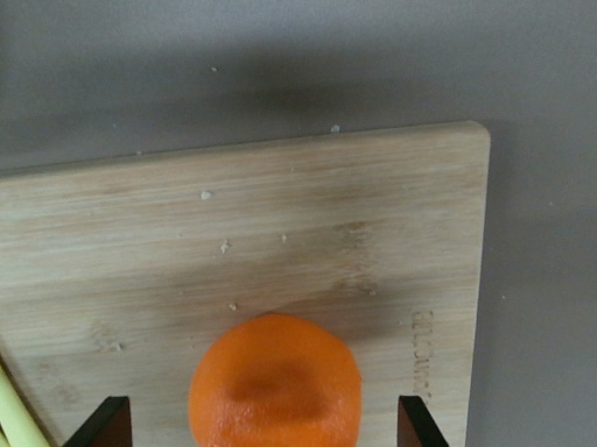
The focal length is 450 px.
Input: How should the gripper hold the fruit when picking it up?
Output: Gently, around its sides, without squeezing hard.
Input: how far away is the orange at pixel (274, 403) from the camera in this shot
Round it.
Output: around 7 in
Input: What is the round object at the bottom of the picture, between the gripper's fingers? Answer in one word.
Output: Orange
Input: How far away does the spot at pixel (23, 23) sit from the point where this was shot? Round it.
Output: around 7 in
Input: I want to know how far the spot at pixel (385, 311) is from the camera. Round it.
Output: around 8 in
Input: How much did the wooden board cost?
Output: The photo can't show what the board cost.
